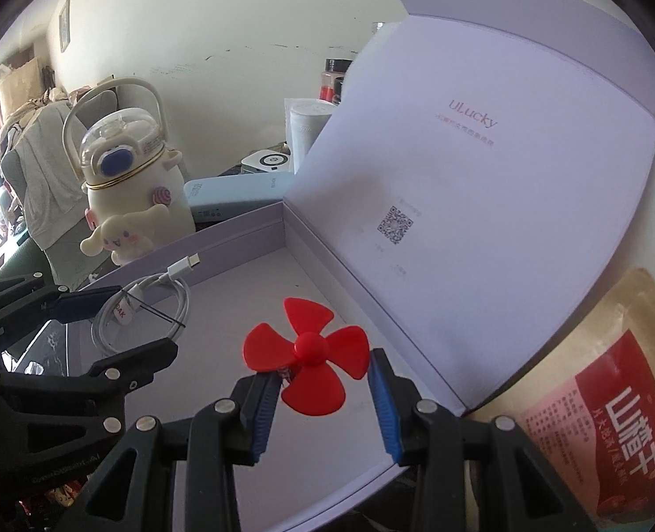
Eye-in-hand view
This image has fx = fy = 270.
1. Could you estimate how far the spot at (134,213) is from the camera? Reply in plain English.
Measured from the camera, the spot at (134,213) is 0.169 metres away.
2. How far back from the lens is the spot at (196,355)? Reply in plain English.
The image puts the spot at (196,355) at a depth of 0.191 metres.
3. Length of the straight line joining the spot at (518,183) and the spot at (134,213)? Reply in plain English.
The spot at (134,213) lies at a distance from the spot at (518,183) of about 0.256 metres.
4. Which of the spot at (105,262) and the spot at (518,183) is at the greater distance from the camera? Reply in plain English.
Of the two, the spot at (105,262) and the spot at (518,183), the farther is the spot at (105,262).
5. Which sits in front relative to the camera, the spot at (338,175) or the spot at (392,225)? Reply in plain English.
Of the spot at (338,175) and the spot at (392,225), the camera is closer to the spot at (392,225).
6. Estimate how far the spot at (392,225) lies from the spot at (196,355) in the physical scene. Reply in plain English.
Taking depth into account, the spot at (196,355) and the spot at (392,225) are 0.176 metres apart.
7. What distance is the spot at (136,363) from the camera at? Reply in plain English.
The distance between the camera and the spot at (136,363) comes out to 0.099 metres.
